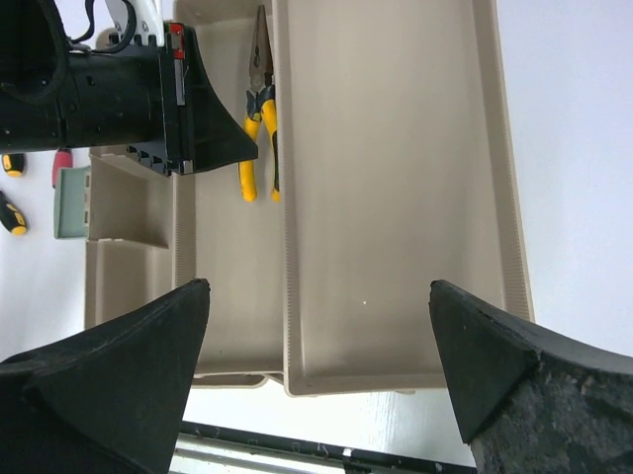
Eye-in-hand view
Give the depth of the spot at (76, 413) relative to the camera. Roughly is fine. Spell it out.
seven centimetres
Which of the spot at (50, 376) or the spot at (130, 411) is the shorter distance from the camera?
the spot at (50, 376)
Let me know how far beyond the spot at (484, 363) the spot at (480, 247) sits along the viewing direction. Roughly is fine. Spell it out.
twenty centimetres
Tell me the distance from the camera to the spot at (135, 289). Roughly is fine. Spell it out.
fifty centimetres
